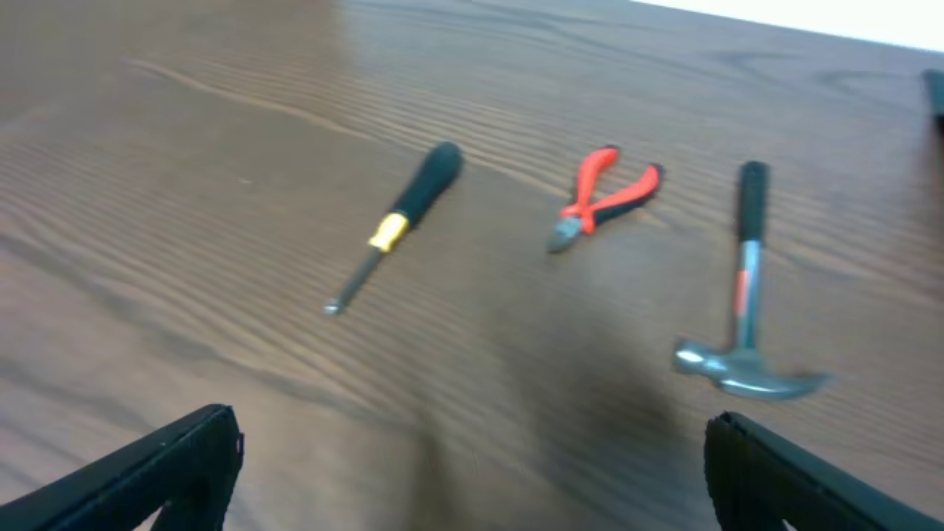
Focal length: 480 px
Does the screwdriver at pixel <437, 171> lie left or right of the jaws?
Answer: left
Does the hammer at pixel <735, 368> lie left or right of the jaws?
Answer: right
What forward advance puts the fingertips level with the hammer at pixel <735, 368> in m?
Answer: approx. 0.111 m
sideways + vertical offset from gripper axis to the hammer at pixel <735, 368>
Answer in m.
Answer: 0.124 m right / 0.071 m down
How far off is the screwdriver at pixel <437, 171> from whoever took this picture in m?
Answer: approx. 0.316 m
